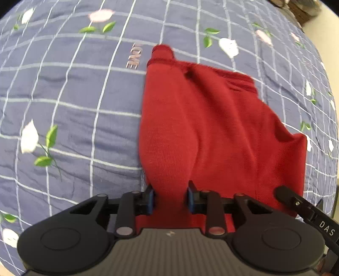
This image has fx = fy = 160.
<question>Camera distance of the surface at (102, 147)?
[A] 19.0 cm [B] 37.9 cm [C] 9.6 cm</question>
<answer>A</answer>
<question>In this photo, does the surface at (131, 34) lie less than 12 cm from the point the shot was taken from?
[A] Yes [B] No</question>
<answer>B</answer>
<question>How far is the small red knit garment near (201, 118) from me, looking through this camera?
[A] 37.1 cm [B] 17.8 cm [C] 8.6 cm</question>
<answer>B</answer>
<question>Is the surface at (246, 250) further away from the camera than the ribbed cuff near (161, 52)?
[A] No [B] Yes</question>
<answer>A</answer>
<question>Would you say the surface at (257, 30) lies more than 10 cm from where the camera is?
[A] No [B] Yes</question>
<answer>B</answer>
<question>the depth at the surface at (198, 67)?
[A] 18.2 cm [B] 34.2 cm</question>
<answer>A</answer>
